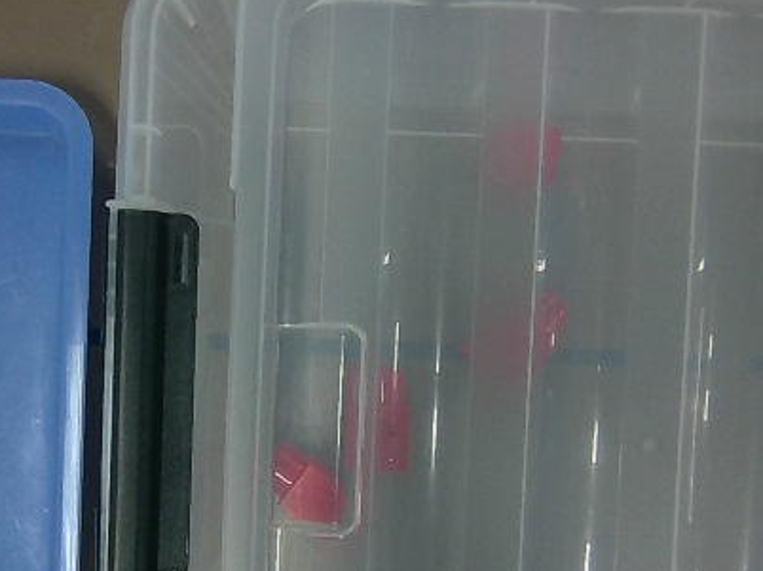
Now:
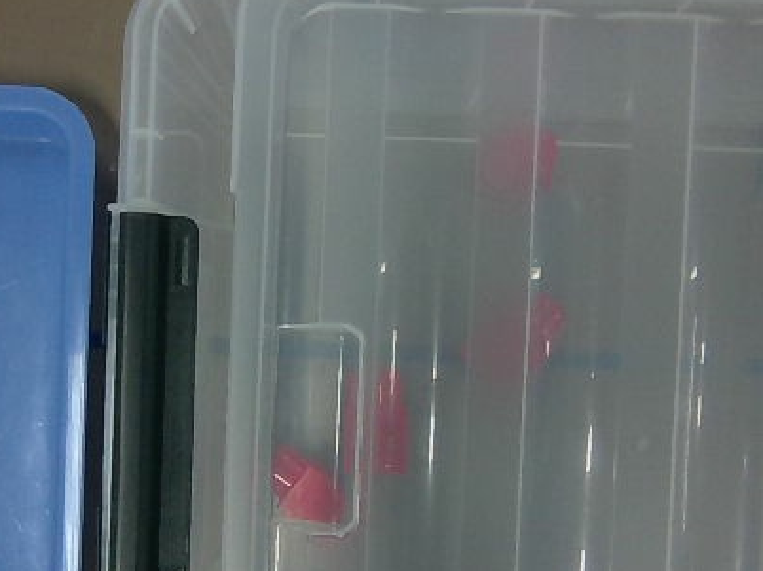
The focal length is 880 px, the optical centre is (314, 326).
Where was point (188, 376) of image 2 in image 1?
[188, 375]
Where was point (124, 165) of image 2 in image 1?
[122, 161]
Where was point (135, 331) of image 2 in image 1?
[134, 329]
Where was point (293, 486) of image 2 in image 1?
[293, 485]
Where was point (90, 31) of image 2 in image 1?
[88, 23]
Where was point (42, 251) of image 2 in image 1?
[40, 246]
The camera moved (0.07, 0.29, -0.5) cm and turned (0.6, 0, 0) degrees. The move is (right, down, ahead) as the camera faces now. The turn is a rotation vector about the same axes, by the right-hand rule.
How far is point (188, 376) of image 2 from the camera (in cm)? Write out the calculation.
Same point in image 1: (188, 375)
Lens distortion: small
Without the rotation = (188, 375) rotated by (-0.6, 0, 0) degrees = (188, 384)
Shift in y = 384 − 376 = 8 px, too small to triangulate
Estimated depth ≈ 35.7 cm
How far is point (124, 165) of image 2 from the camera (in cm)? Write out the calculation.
Same point in image 1: (122, 161)
Lens distortion: small
Without the rotation = (122, 161) rotated by (-0.6, 0, 0) degrees = (122, 171)
Shift in y = 171 − 165 = 6 px, too small to triangulate
Estimated depth ≈ 35.0 cm
